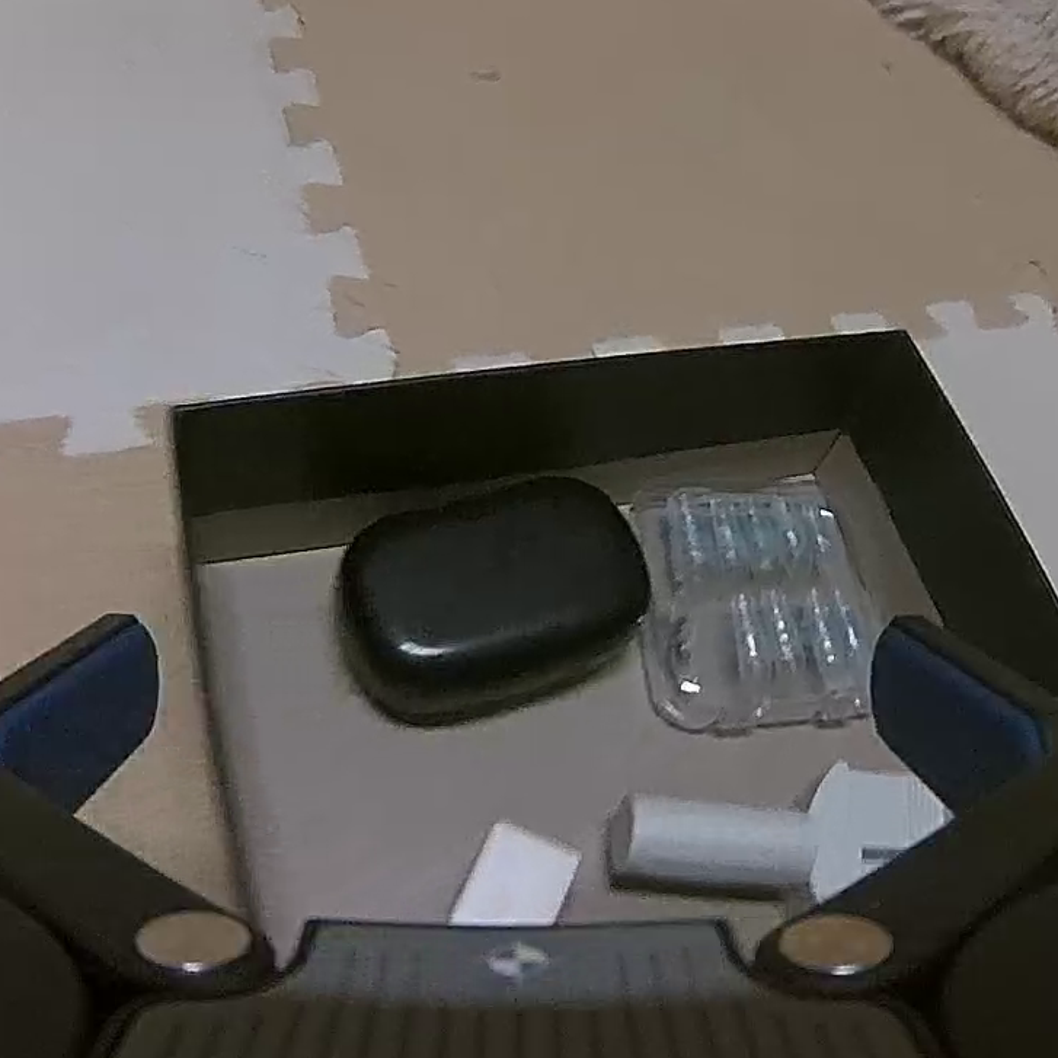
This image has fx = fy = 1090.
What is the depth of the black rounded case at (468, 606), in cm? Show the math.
Real size ≈ 7.8 cm
Endpoints: (342, 638), (647, 562)
Apparent size = √((647 - 342)² + (638 - 562)²) = 314 px
Depth = focal length · real size / apparent size = 1090 · 7.8 / 314 = 27.1 cm
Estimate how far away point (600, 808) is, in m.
0.255
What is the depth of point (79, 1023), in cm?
5.1
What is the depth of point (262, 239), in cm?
36.0
